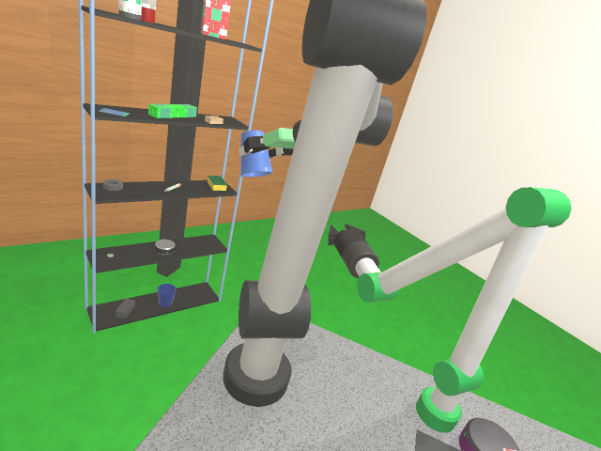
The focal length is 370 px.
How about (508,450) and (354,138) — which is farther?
(508,450)

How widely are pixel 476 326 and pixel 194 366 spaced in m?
1.29

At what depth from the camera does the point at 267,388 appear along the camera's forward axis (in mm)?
570

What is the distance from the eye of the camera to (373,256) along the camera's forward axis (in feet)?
2.44

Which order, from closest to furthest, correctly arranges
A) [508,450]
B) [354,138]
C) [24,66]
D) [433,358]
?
1. [354,138]
2. [508,450]
3. [24,66]
4. [433,358]

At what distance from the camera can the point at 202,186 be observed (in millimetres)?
1664

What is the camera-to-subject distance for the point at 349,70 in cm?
35.0

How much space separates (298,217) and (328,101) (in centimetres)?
13.6

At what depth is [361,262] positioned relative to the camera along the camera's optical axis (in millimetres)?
735

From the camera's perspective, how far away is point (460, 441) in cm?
59.7

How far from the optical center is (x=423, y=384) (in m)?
0.70

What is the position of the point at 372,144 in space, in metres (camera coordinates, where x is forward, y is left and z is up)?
(0.632, -0.121, 0.137)

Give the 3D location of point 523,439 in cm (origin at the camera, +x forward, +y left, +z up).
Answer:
(64.3, -38.3, -36.7)

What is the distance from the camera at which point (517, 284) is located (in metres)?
0.52

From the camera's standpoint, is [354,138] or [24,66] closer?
[354,138]

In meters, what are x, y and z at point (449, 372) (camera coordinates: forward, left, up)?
(0.582, -0.232, -0.229)

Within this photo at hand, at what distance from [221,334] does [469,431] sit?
52.43 inches

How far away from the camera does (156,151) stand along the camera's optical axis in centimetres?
216.9

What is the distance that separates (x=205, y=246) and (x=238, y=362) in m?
1.25

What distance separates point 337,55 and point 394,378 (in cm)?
58.6

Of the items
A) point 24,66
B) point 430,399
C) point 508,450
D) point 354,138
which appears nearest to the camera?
point 354,138

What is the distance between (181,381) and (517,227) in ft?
4.53
